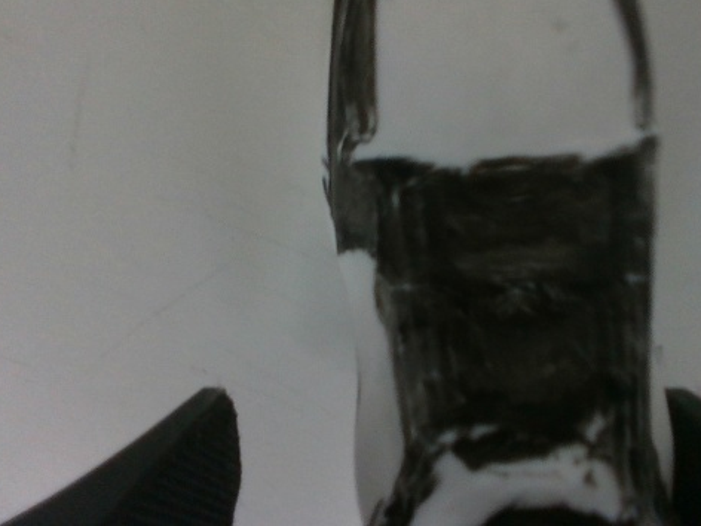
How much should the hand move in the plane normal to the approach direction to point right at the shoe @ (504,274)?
Needs 0.5 centimeters right and 4.0 centimeters up to point at the shoe @ (504,274).
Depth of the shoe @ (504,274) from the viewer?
The depth is 8.3 centimeters.
